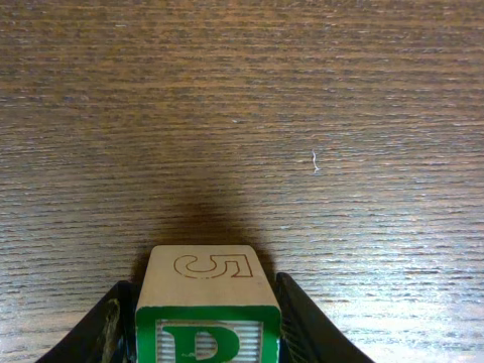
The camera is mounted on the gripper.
State the gripper-frame displacement from the fingertips to the green-R cube at (207,272). In mm, please. Use a full sentence.
To bring the fingertips to the green-R cube at (207,272), the gripper must move 4 mm right, 15 mm up and 6 mm back.

